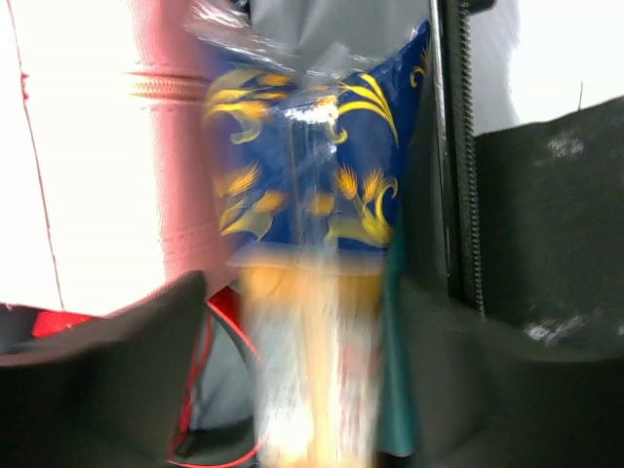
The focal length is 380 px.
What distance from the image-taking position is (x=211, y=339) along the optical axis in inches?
12.48

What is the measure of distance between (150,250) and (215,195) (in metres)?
0.041

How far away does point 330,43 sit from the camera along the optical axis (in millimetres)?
196

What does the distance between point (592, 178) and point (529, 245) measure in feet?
0.123

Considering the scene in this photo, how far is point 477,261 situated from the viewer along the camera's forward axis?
126 mm

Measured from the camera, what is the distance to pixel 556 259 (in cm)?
17.2

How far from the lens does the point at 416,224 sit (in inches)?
7.64

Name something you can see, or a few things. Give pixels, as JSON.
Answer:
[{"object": "blurred blue-and-gold foil packet", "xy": [312, 184]}]

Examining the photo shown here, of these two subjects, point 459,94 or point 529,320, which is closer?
point 459,94

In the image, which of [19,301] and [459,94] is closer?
[459,94]

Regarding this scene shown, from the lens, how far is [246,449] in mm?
281

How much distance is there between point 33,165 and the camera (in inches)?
6.14

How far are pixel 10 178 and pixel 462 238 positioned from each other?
18.3 centimetres

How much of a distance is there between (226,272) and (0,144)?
11.1 centimetres

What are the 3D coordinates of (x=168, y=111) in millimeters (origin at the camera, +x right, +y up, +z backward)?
(-59, 51, -152)

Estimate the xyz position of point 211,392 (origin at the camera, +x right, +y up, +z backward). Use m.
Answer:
(-0.090, -0.134, -0.330)

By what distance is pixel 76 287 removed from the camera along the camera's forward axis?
0.167m

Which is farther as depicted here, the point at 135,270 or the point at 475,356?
the point at 135,270
